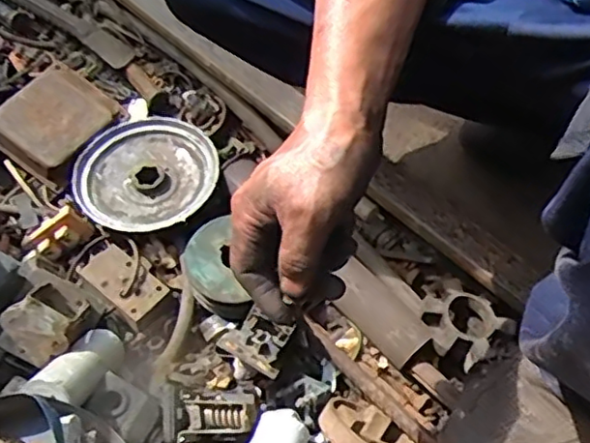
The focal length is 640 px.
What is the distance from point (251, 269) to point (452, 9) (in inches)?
8.10

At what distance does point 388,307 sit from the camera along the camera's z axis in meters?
0.618

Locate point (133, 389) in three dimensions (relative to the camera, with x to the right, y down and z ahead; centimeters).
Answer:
(-14.4, 15.0, 57.0)

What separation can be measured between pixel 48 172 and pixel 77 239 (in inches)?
3.72

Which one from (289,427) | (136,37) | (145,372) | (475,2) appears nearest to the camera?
(475,2)

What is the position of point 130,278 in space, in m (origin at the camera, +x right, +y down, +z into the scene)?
(-0.167, 0.057, 0.649)

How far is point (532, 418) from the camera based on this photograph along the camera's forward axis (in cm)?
50.0

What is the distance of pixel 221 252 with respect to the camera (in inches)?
24.56

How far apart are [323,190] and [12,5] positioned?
79.2 centimetres

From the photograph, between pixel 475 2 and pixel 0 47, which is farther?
pixel 0 47

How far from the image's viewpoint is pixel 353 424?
517 mm

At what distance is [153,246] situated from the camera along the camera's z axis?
67.9 centimetres

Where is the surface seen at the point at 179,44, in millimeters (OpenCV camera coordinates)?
(-140, -215, 792)

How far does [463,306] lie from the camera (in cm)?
62.1

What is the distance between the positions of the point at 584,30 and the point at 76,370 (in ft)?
1.482

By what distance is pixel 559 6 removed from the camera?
384 millimetres

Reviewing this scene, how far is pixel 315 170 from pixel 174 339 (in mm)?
333

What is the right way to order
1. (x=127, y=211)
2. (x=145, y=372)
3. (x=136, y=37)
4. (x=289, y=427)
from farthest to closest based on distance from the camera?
1. (x=136, y=37)
2. (x=127, y=211)
3. (x=145, y=372)
4. (x=289, y=427)

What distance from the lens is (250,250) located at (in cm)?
38.9

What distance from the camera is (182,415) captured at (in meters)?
0.529

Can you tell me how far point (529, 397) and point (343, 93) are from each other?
0.982ft

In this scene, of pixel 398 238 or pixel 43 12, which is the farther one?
pixel 43 12

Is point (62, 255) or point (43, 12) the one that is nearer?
point (62, 255)
